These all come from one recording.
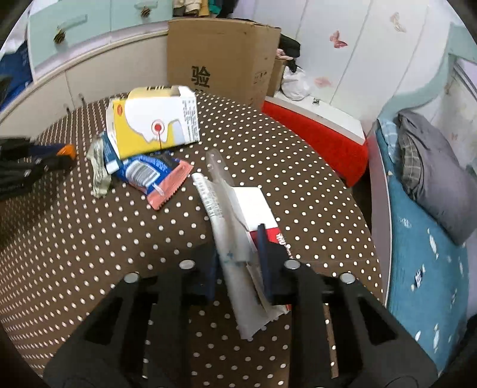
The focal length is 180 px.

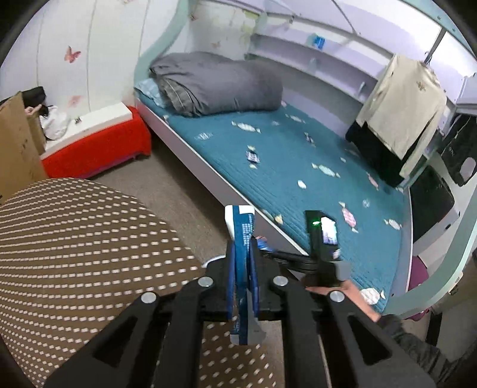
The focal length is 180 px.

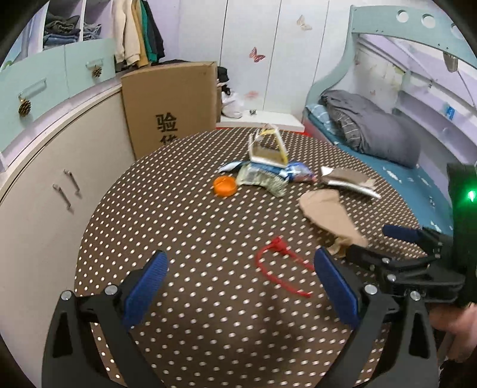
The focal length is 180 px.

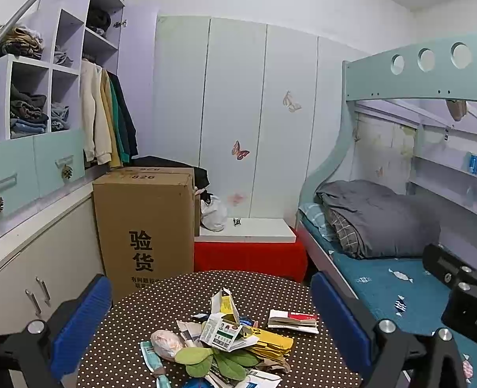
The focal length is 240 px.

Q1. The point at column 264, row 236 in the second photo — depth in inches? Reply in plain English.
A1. Around 26.0 inches.

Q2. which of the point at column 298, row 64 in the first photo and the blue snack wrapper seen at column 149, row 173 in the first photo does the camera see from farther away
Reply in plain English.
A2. The point at column 298, row 64 in the first photo.

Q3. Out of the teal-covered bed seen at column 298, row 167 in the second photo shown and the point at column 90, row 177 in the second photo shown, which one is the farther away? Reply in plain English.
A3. It's the point at column 90, row 177 in the second photo shown.

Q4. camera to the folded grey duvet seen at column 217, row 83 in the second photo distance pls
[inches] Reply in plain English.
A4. The depth is 34.6 inches.

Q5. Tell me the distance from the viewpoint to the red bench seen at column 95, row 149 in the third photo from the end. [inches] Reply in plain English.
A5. Around 33.0 inches.

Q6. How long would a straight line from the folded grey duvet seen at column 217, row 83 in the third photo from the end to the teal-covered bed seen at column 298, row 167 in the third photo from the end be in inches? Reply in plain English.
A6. Somewhere around 25.3 inches.

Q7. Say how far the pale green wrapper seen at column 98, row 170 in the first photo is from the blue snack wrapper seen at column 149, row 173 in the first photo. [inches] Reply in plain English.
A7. They're about 2.2 inches apart.

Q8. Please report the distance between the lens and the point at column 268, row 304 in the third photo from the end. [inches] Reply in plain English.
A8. 2.5 inches or so.

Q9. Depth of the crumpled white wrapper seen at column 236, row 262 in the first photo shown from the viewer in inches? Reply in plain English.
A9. Depth: 3.9 inches.

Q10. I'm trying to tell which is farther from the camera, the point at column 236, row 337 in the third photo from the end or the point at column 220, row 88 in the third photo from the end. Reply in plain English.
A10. It would be the point at column 220, row 88 in the third photo from the end.

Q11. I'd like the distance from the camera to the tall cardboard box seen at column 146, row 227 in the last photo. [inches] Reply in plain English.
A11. Somewhere near 39.5 inches.

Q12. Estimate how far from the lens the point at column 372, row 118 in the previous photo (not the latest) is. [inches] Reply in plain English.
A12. That's 37.0 inches.

